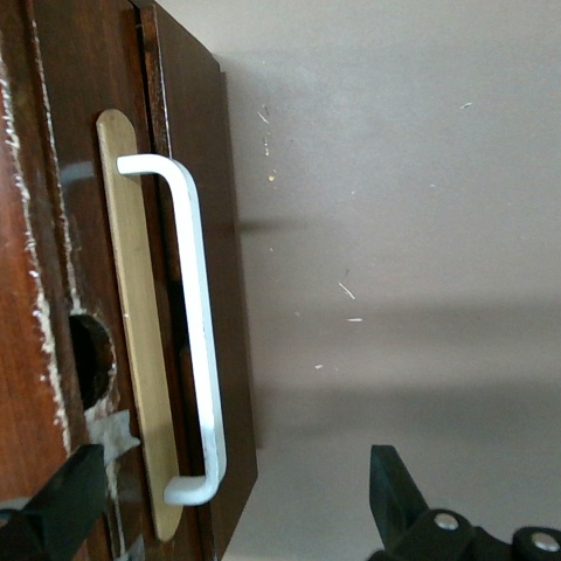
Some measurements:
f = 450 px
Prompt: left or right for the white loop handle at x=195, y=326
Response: left

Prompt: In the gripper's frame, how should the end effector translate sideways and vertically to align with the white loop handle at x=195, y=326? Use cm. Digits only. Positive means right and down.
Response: [-2.1, -4.1]

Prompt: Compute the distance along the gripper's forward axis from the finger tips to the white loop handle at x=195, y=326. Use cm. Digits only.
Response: 3.8

